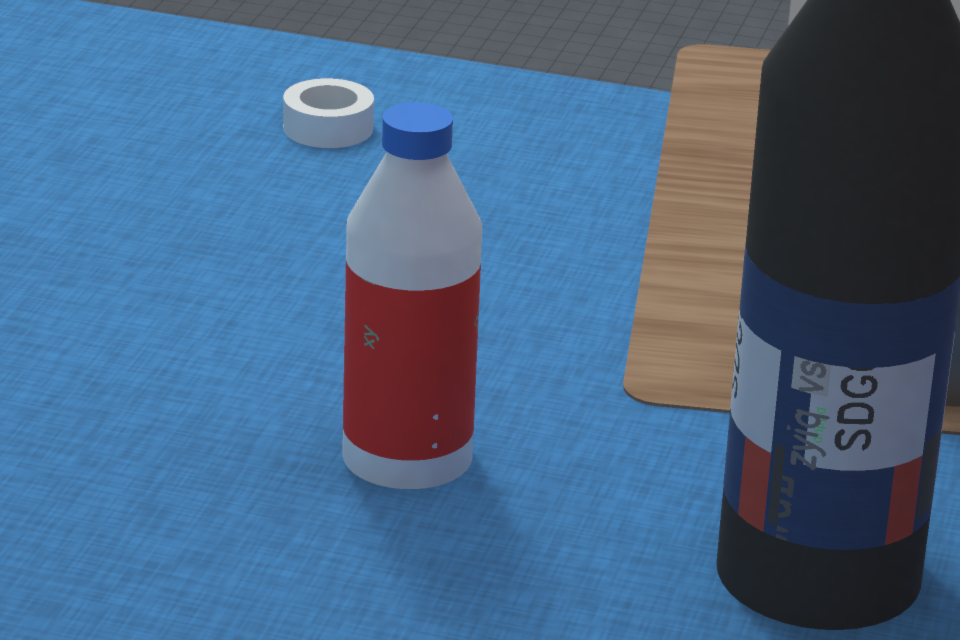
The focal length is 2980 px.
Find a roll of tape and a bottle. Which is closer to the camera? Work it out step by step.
Roll of tape: at (328, 113), depth ≈ 162.0 cm
Bottle: at (411, 310), depth ≈ 128.1 cm
Depths: 128.1 < 162.0
Closer to the camera: bottle
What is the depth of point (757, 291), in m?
1.193
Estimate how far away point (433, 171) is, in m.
1.269
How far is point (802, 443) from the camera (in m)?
1.203
